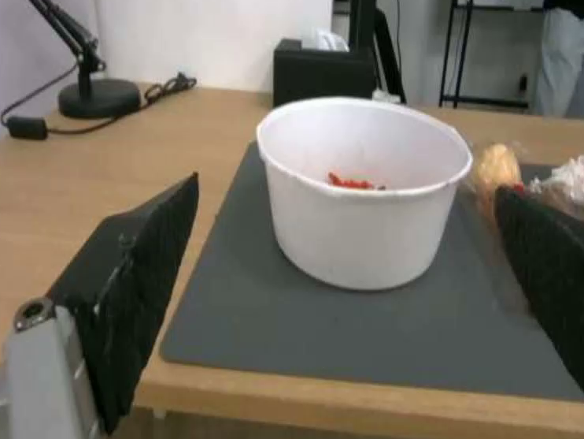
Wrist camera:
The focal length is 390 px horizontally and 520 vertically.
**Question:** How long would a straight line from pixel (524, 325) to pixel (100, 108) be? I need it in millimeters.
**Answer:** 706 millimeters

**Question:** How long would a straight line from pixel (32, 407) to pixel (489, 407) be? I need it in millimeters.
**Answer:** 306 millimeters

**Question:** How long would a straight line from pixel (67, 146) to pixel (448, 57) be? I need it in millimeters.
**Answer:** 2769 millimeters

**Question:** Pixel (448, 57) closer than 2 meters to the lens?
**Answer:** no

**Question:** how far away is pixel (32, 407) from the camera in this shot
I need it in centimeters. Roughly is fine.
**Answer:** 6 centimeters

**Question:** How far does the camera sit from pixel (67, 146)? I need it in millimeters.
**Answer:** 622 millimeters

